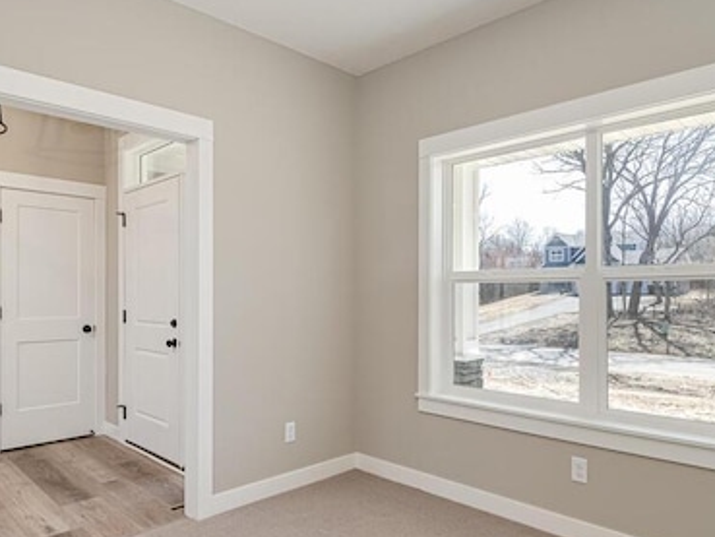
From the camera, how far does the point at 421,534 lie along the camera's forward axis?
2.89 meters

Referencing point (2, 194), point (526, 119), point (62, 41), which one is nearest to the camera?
point (62, 41)

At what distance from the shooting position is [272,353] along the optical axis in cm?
349

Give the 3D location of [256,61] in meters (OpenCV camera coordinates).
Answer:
(-0.62, -1.25, 3.46)

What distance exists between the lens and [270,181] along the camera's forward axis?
352cm

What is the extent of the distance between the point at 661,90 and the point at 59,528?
3.72m

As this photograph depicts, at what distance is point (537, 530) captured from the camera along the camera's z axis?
2.93 meters

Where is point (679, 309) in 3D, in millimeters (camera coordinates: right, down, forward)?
(1487, 197, 2658)

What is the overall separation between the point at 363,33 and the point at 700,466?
286 cm

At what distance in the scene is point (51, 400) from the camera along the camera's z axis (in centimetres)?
452

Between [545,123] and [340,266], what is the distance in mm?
1629

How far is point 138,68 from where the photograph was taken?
2.90 metres

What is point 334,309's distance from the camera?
390cm

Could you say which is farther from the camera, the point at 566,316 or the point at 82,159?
the point at 82,159

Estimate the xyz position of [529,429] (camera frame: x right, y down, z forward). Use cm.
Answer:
(93, 88, 304)

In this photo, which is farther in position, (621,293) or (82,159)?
(82,159)

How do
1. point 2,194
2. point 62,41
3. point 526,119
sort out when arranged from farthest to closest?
point 2,194 → point 526,119 → point 62,41

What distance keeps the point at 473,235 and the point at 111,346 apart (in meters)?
3.24

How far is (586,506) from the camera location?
2.80m

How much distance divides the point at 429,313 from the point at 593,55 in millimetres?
1652

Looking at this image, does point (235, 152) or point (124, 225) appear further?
point (124, 225)

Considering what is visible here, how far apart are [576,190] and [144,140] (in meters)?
3.23

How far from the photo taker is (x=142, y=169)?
14.8 ft
